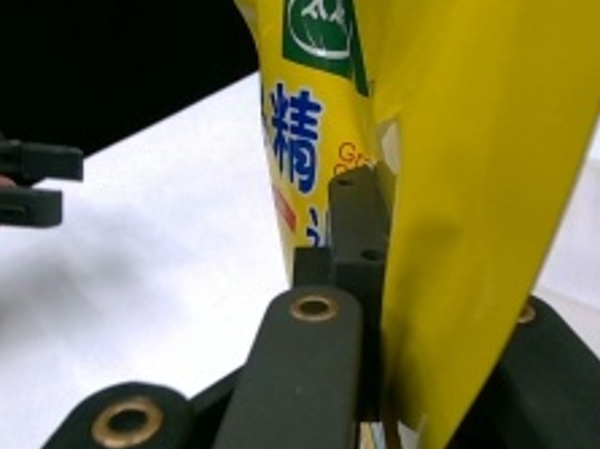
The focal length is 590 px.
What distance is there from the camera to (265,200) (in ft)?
1.589

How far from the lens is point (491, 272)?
58 millimetres

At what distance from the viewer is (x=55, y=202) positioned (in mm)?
351

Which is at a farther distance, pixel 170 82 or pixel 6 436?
pixel 170 82

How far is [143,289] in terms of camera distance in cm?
42.4

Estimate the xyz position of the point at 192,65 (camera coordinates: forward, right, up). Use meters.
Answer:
(1.363, -0.250, 0.372)

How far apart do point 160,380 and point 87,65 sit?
3.389ft

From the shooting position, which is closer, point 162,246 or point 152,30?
point 162,246

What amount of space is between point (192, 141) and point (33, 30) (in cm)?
71.4

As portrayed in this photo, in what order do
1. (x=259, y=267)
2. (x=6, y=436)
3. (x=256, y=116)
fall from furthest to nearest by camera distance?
(x=256, y=116)
(x=259, y=267)
(x=6, y=436)

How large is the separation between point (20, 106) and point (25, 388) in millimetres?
944

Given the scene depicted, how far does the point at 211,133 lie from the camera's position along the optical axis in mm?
625

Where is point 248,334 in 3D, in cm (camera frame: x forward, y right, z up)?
(35.8, -3.0, -6.6)

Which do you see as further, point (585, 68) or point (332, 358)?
point (332, 358)

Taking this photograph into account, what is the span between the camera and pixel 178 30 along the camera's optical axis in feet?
4.307

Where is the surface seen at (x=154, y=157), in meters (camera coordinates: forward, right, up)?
(0.606, -0.149, 0.070)

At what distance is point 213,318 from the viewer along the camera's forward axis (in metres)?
0.378

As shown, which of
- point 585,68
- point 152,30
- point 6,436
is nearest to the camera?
point 585,68

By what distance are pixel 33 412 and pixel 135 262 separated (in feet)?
0.444

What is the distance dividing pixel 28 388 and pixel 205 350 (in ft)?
0.367

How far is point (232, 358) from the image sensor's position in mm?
345

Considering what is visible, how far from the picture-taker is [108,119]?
128.7cm
